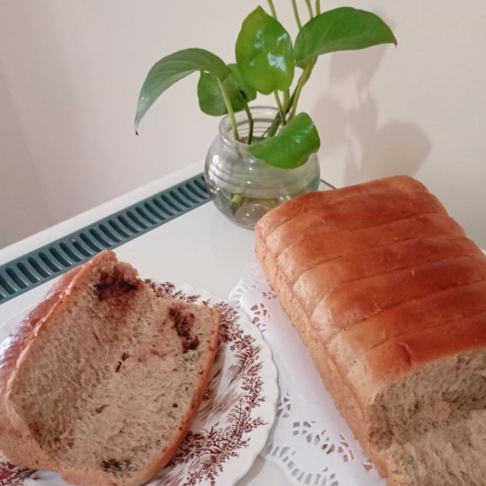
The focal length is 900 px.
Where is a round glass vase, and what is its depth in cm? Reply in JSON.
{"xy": [252, 174], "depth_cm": 70.5}
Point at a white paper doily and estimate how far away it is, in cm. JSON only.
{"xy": [318, 413], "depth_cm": 59.5}
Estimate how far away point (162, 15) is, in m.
0.888
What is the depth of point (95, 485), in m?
0.545
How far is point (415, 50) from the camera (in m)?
0.683
